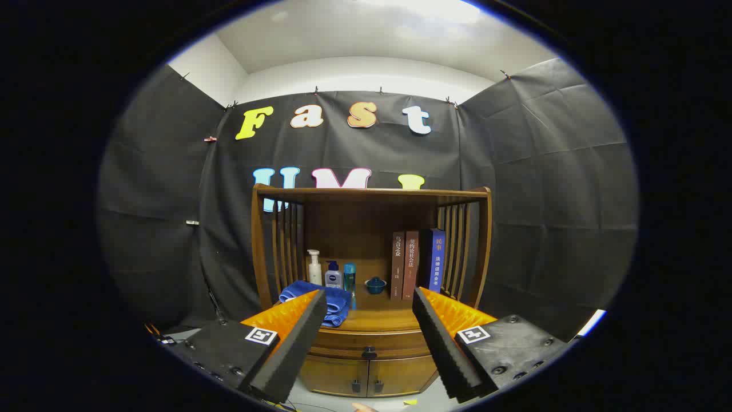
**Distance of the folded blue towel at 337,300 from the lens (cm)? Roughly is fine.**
Approx. 44 cm

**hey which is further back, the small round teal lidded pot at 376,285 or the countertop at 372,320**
The small round teal lidded pot

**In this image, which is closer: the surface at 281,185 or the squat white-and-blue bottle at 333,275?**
The squat white-and-blue bottle at 333,275

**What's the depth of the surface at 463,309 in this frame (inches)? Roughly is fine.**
Approx. 4 in

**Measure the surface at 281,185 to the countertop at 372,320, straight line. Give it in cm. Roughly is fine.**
Approx. 97 cm

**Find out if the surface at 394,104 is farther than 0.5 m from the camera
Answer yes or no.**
Yes

